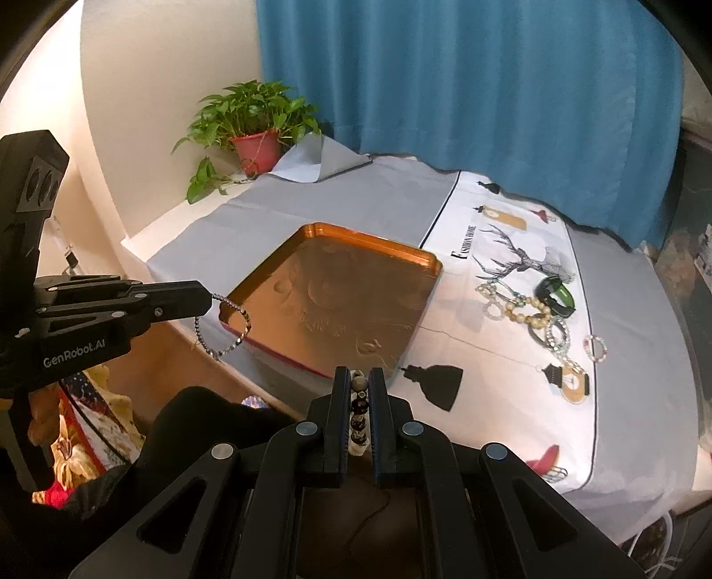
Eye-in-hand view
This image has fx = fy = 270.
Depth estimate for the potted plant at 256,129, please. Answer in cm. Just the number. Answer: 63.2
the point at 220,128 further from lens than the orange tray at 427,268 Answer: Yep
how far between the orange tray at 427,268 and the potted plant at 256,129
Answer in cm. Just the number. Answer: 62.9
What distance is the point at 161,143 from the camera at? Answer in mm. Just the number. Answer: 516
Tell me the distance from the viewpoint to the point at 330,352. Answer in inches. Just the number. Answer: 12.3
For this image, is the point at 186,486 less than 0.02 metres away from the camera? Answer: Nope
